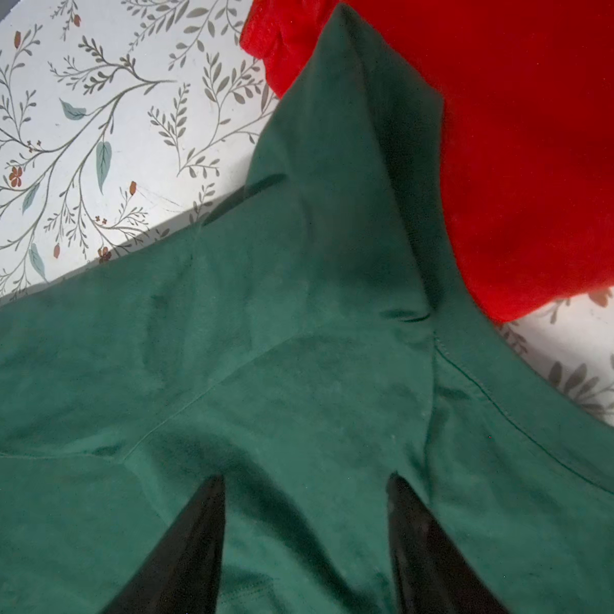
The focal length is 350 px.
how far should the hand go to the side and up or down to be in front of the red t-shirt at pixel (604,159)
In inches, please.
Right by 4.0 inches, then up by 2.9 inches

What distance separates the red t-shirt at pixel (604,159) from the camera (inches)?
4.5 inches

